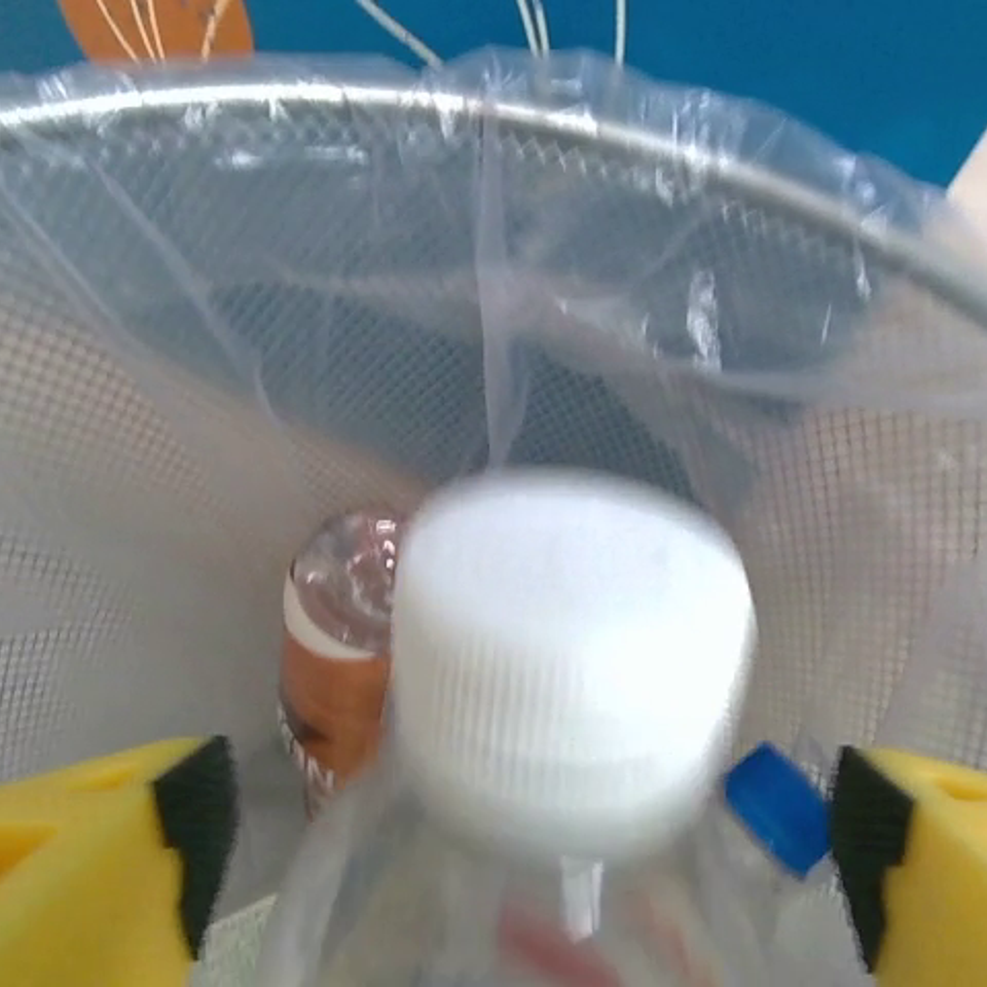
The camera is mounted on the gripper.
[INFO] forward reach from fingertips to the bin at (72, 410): 3.2 in.
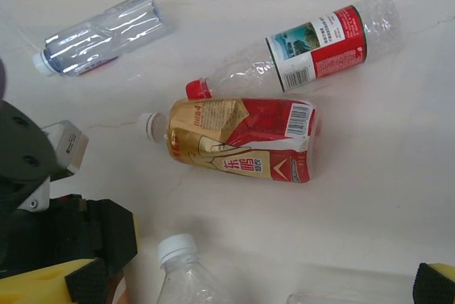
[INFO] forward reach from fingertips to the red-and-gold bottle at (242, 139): 7.4 in.
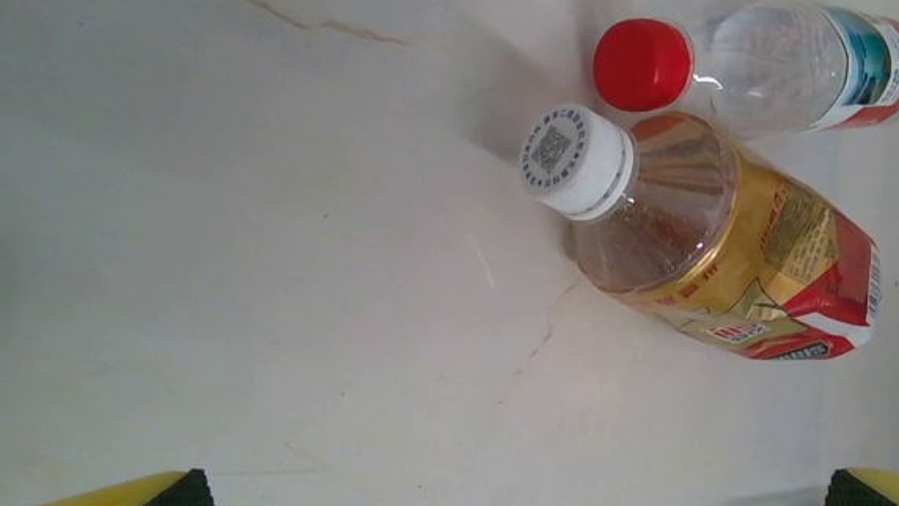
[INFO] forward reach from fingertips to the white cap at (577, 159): 3.8 in.
